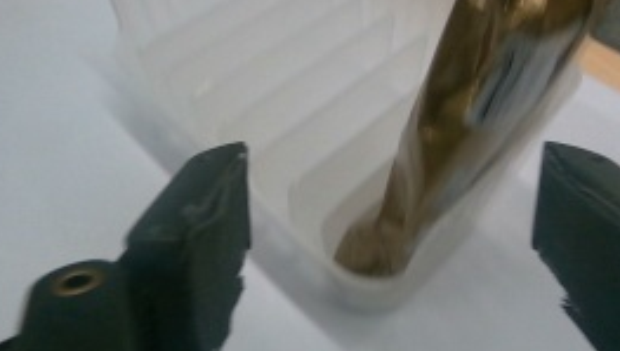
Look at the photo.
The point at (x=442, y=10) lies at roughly 26.8 cm from the camera.
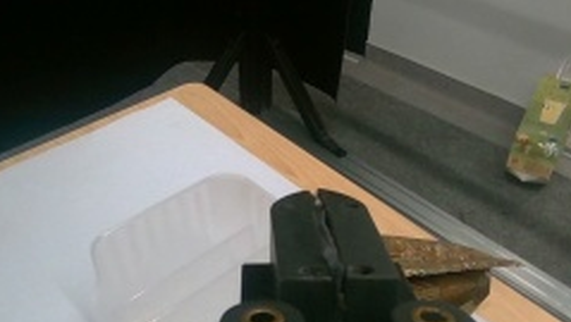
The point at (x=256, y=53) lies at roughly 165.6 cm from the camera.
